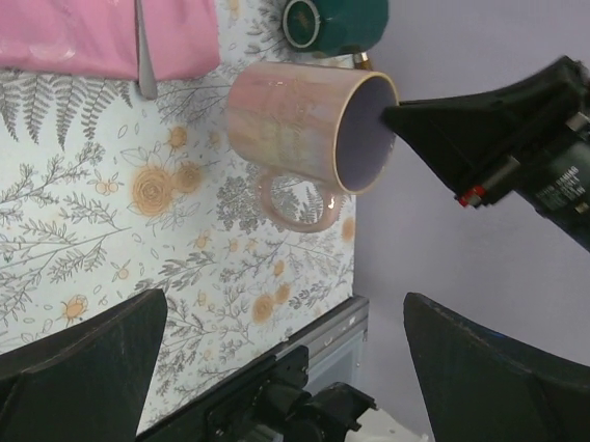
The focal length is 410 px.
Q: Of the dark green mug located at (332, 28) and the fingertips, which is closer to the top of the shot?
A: the dark green mug located at (332, 28)
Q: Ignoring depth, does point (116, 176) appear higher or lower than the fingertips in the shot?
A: higher
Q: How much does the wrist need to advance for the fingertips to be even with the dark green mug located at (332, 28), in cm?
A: around 36.3 cm
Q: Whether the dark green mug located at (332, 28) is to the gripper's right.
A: yes
